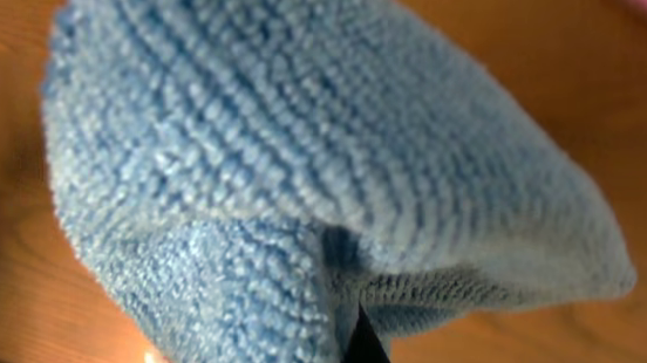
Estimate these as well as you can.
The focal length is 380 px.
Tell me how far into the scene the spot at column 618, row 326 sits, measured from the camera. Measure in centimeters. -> 35.4 cm
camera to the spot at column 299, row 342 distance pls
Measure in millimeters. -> 61 mm
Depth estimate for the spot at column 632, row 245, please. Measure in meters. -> 0.367 m
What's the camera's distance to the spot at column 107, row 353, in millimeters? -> 397 mm
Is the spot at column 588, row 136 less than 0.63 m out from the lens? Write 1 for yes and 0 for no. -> 1
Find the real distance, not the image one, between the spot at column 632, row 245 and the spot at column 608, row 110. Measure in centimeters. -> 13.5 cm
